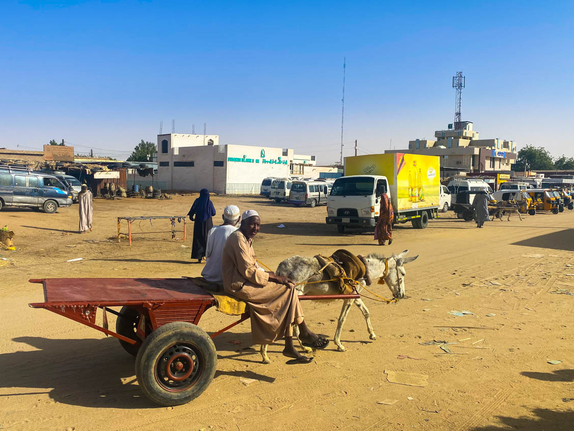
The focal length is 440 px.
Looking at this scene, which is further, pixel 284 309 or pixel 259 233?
pixel 259 233

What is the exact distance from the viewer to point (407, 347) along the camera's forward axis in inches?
231

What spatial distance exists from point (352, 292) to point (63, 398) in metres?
3.50

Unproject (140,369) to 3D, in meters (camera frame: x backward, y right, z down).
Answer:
(-4.00, -1.33, 1.40)

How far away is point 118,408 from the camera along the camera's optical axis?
412 centimetres

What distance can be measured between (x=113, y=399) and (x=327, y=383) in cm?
218

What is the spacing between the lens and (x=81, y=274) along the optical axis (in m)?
9.80

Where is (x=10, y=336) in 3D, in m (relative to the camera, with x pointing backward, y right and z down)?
(-5.82, -3.67, 1.61)

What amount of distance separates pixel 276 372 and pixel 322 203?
29179mm

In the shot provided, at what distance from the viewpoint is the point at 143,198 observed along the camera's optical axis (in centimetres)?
3709

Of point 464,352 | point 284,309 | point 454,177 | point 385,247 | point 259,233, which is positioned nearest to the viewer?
point 284,309

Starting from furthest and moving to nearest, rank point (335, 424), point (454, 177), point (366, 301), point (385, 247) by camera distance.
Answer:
point (454, 177) > point (385, 247) > point (366, 301) > point (335, 424)

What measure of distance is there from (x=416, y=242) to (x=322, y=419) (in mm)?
13066

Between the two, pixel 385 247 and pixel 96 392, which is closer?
pixel 96 392

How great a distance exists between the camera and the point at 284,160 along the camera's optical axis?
156 feet

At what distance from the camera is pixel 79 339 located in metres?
5.91

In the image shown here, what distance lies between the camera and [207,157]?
4364 centimetres

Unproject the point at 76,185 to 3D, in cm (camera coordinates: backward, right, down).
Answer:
(-2912, -1397, -198)

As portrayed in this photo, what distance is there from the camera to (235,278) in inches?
186

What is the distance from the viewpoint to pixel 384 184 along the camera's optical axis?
17477 millimetres

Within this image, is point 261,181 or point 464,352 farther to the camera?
point 261,181

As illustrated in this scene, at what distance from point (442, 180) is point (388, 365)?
33577 millimetres

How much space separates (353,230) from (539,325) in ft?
43.2
